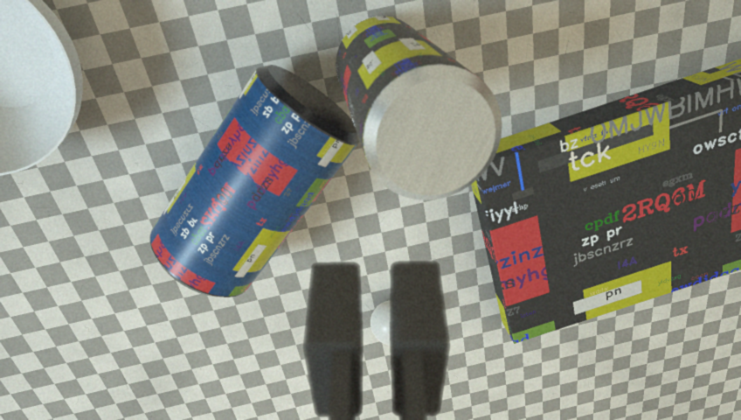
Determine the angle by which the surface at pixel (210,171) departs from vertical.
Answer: 37°.
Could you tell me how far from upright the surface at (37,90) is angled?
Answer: 90°.
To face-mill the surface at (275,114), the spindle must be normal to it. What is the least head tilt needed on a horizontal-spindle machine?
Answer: 60°.
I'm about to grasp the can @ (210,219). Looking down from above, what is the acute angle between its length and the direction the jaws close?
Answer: 52°.
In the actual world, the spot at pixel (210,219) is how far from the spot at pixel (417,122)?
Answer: 5 in.
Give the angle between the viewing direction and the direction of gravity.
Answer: 29°.
